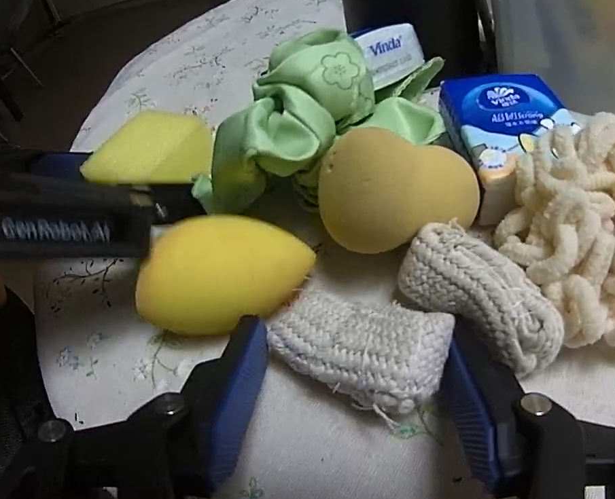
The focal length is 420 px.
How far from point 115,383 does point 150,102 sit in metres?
0.23

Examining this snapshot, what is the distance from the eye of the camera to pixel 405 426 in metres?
0.11

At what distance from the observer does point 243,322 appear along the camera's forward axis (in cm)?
11.7

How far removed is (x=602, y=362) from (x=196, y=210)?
0.16 m

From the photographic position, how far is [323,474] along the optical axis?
104 mm

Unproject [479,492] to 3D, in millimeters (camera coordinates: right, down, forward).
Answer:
(43, 65, 90)

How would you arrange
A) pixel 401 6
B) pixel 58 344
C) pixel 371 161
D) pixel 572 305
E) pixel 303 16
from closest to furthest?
pixel 572 305 → pixel 371 161 → pixel 58 344 → pixel 401 6 → pixel 303 16

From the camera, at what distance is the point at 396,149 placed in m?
0.12

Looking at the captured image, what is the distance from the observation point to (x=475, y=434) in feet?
0.24

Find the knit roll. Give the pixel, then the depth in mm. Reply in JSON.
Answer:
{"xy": [483, 292], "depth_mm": 98}

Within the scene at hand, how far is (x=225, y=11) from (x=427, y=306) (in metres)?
0.42

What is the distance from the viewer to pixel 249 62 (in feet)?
0.94

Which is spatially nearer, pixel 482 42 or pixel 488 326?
pixel 488 326

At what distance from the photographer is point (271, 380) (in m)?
0.13

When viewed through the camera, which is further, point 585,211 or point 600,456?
point 585,211

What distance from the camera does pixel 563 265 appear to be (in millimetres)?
91

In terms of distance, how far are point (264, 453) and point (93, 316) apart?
99mm

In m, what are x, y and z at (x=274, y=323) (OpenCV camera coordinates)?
(-0.010, 0.022, 0.123)
